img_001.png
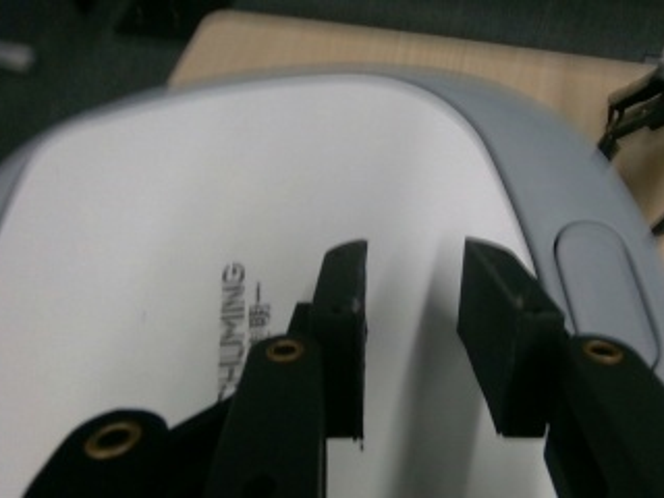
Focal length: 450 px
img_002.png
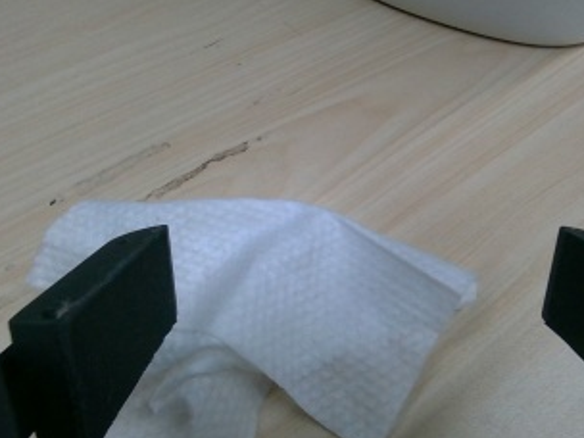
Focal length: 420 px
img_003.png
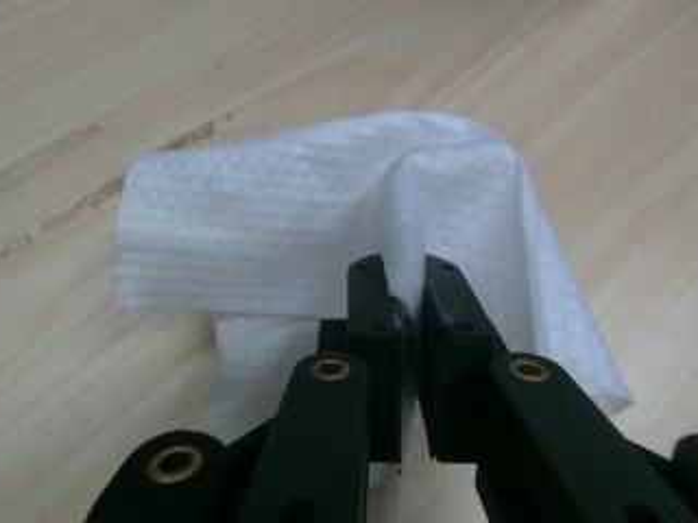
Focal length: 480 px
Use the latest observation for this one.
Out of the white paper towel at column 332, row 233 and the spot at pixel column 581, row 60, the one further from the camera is the spot at pixel column 581, row 60.
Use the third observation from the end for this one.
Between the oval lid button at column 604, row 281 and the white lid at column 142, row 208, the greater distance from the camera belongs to the white lid.
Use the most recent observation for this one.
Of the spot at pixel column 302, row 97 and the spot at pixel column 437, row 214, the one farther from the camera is the spot at pixel column 302, row 97.
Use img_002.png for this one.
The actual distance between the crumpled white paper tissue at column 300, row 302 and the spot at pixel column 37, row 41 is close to 24cm.
